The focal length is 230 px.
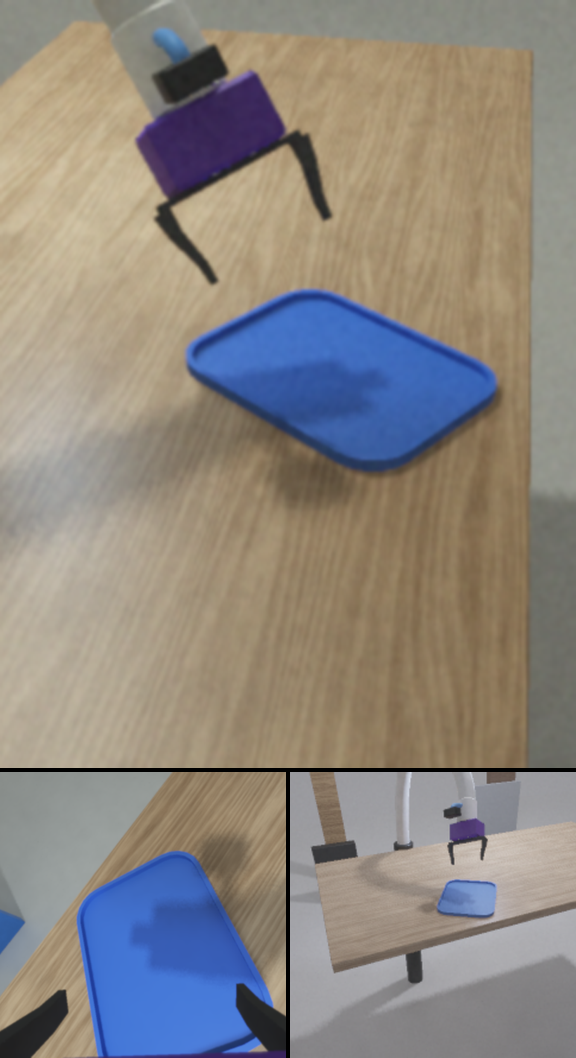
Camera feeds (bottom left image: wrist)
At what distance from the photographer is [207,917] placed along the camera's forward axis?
0.233m

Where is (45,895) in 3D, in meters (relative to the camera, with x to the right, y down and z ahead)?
(-0.662, -0.130, 1.605)

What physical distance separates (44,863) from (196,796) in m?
1.671

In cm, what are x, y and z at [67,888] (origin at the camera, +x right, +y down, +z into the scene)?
(-49.4, -18.0, 154.6)

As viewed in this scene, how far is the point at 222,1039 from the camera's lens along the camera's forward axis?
188 millimetres

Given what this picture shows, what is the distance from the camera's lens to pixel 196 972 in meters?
0.218

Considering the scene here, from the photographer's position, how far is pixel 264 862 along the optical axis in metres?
0.233

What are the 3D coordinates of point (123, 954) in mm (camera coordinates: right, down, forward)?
(-22, 45, 259)

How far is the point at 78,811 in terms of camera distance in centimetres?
183.9

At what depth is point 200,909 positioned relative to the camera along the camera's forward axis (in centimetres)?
24.0

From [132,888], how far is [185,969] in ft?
0.406

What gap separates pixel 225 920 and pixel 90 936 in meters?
0.164

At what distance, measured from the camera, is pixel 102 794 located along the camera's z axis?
5.884 ft

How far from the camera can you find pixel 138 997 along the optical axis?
0.232 meters

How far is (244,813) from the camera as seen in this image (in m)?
0.266

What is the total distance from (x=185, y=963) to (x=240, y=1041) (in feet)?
0.267
